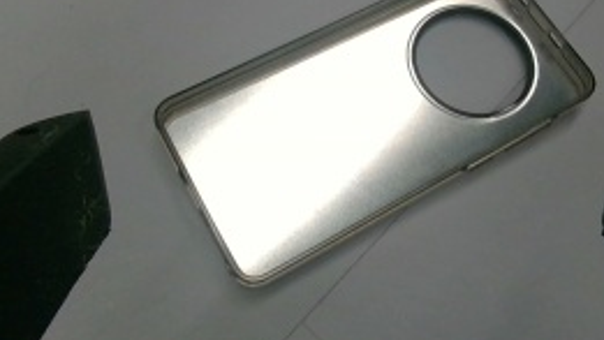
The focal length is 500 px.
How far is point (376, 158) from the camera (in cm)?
19.9
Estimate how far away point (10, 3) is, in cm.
20.5
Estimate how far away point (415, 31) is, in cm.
22.0
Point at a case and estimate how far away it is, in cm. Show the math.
Position in the image: (371, 119)
Edge pixels: (333, 24), (423, 194)
Apparent size = √((423 − 333)² + (194 − 24)²) = 192 px
Real size ≈ 8.3 cm
Distance = focal length × real size ÷ apparent size = 500 × 8.3 ÷ 192 = 21.6 cm
